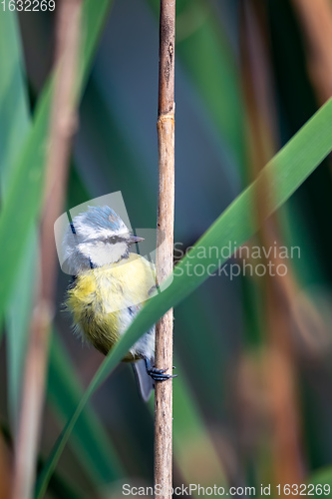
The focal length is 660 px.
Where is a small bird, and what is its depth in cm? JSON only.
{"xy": [109, 287], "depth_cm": 32.4}
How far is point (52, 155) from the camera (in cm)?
21.7
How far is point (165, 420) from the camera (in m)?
0.254
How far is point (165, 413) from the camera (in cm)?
25.4
